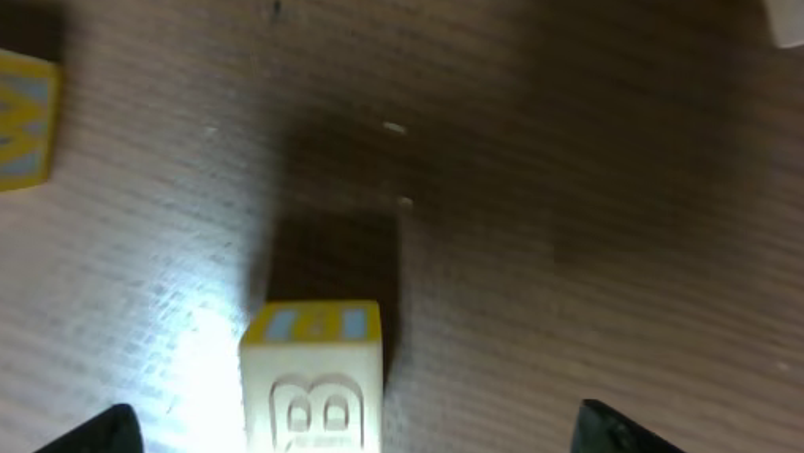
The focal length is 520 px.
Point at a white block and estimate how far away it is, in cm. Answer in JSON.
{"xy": [310, 350], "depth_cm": 10.3}
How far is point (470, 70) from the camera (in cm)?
12.0
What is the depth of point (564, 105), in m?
0.121
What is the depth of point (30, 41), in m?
0.121
